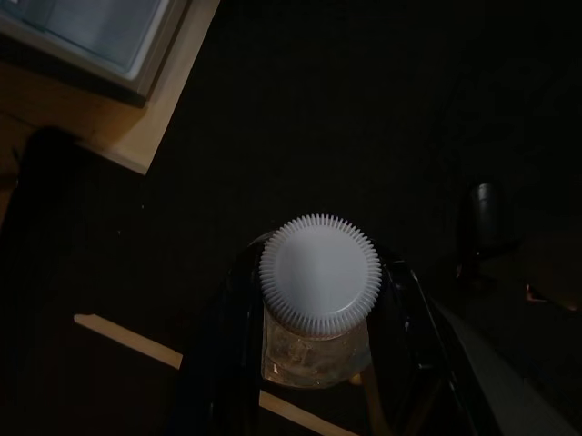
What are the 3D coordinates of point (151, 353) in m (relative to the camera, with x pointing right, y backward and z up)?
(-0.234, -0.597, -0.222)

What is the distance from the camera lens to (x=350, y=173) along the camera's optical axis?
607 mm

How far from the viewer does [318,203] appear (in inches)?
23.94

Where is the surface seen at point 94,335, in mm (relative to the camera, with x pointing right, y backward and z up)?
(-331, -603, -195)

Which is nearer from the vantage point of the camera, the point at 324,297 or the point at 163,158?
the point at 324,297

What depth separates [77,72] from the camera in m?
0.430

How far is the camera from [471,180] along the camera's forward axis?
59.5 centimetres

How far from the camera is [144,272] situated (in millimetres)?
606

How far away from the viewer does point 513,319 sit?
0.608 meters

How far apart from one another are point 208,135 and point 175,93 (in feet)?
0.285

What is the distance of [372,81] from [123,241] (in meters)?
0.487

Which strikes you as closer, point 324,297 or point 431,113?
point 324,297

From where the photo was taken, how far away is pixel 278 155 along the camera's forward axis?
60.8cm

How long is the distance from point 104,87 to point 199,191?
0.202 metres

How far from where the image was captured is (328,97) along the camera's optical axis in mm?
605

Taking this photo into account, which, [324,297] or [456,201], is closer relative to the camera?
[324,297]

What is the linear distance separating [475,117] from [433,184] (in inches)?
5.06
